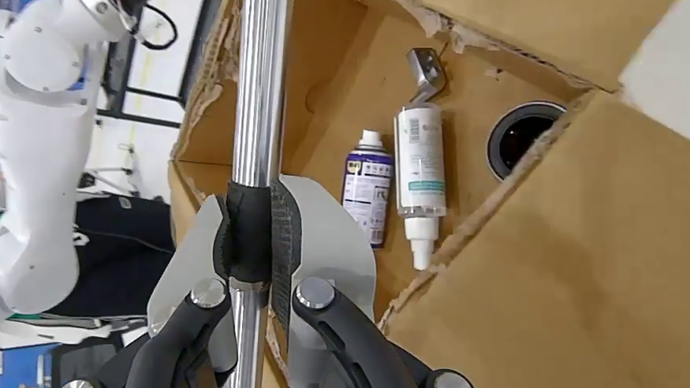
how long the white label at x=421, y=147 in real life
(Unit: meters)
0.083

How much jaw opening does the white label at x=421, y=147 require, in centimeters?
3.7

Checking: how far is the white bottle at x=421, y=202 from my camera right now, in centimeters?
31.2

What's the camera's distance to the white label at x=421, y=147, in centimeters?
31.3

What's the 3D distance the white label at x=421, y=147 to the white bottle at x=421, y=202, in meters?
0.046

